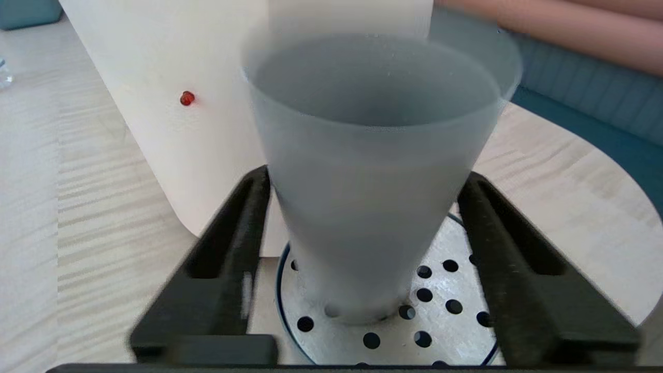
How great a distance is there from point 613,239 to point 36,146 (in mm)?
613

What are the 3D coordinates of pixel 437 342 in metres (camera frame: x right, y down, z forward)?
(0.056, 0.080, 0.178)

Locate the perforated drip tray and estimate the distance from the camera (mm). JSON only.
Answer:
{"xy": [456, 311], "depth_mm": 192}

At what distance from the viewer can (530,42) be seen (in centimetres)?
100.4

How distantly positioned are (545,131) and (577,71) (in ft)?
2.565

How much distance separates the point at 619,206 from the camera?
0.974 feet

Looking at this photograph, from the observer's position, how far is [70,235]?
301 mm

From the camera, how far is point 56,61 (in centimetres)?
56.5

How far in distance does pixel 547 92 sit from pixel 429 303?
43.64 inches

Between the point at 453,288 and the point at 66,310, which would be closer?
the point at 453,288

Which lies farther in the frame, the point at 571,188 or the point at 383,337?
the point at 571,188

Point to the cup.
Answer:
(370, 171)

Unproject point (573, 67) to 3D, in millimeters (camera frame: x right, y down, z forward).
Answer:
(689, -356, 951)

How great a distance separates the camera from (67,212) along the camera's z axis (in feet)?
1.061

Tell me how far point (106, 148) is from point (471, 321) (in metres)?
0.423

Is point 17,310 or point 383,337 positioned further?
point 17,310

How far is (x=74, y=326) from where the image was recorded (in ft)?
0.776

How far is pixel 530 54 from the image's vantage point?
1024 mm

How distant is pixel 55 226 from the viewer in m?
0.311
